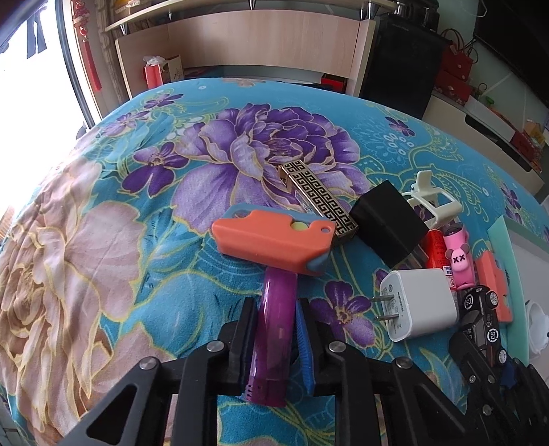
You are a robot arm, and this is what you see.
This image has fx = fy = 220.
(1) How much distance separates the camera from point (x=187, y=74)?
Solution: 1121 mm.
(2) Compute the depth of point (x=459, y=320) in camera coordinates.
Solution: 115 mm.
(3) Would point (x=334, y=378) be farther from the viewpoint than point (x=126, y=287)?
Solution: No.
